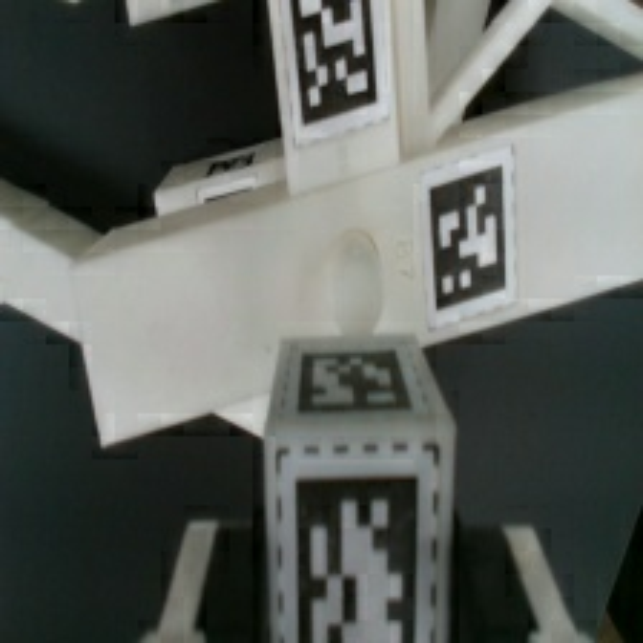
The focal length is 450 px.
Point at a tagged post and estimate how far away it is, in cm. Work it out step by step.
Location: (360, 460)
Edge pixels: (265, 489), (452, 489)
Size in pixels = 452 - 265 = 187 px
Actual size ≈ 3.0 cm
Distance from the camera = focal length · actual size / size in pixels = 450 · 3.0 / 187 = 7.2 cm
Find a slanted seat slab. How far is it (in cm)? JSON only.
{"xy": [202, 302], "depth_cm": 12.5}
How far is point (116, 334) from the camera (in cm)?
12.5
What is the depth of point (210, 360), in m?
0.13
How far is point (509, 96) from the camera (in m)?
0.22
